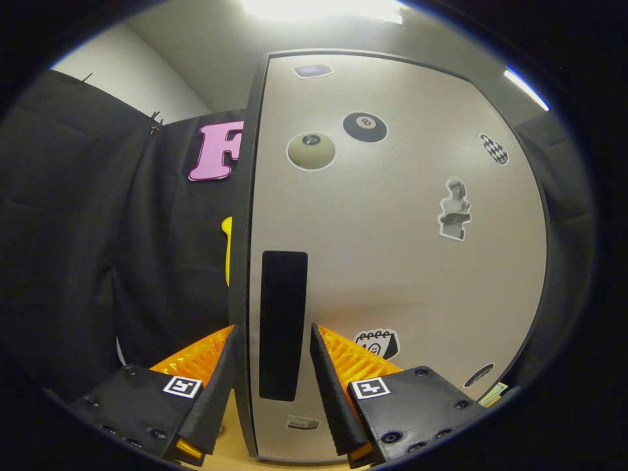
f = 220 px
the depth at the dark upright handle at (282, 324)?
around 14.4 centimeters
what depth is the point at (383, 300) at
around 16.2 centimeters
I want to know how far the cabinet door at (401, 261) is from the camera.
around 16.7 centimeters
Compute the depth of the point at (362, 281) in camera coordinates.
around 16.4 centimeters
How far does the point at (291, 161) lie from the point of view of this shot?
around 17.6 centimeters
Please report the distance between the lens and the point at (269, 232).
around 16.2 centimeters
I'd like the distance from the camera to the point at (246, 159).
around 17.3 centimeters
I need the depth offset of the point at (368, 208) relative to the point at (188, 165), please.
around -48.5 centimeters
